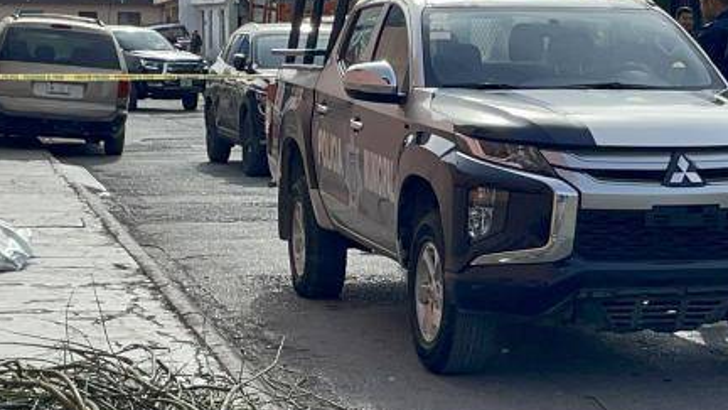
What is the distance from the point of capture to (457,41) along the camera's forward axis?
9868 mm

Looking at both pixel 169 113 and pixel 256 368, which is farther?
pixel 169 113

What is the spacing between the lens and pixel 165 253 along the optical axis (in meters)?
13.9

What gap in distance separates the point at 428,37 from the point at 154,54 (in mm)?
29867

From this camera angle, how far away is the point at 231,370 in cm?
876

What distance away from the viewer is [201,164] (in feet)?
75.1

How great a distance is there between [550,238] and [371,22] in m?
3.02

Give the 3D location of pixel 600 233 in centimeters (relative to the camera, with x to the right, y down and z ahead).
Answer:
(102, 12, 826)

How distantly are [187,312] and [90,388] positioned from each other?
3.73 meters

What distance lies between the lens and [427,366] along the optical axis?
9015 mm

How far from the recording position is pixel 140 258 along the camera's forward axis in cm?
1300

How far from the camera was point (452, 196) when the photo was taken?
8.53 metres

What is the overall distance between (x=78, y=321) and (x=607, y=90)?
3032 mm

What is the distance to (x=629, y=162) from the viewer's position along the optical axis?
830 centimetres

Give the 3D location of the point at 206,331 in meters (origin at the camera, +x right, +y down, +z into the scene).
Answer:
(-0.81, 0.65, 9.93)

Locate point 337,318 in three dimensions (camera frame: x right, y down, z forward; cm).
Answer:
(-15, 64, 1087)

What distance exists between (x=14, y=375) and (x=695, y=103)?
374cm

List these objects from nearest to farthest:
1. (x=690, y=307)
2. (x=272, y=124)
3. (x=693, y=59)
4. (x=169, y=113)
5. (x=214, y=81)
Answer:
1. (x=690, y=307)
2. (x=693, y=59)
3. (x=272, y=124)
4. (x=214, y=81)
5. (x=169, y=113)

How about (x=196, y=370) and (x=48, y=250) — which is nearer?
(x=196, y=370)

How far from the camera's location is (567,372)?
9.09 m

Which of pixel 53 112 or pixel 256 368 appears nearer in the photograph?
pixel 256 368

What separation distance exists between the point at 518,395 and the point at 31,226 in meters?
7.19

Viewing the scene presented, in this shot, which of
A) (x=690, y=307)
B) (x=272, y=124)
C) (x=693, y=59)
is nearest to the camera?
(x=690, y=307)
